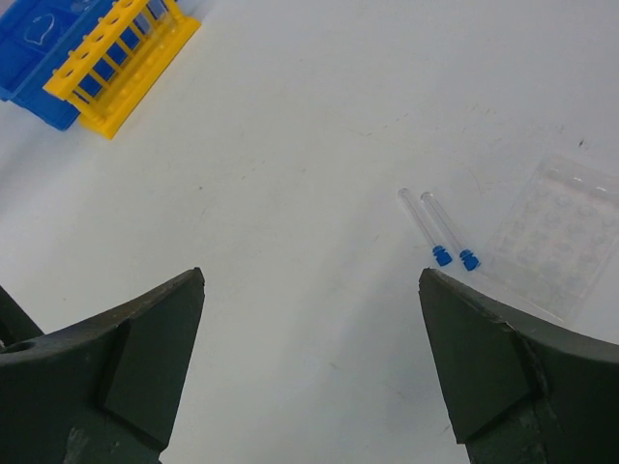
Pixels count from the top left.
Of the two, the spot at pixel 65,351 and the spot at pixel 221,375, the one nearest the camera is the spot at pixel 65,351.
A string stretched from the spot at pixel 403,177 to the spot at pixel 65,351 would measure 363 mm.
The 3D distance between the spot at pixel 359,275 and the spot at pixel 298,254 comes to 69 mm.
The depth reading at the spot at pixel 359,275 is 369 mm.
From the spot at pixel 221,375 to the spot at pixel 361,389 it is 139 mm.
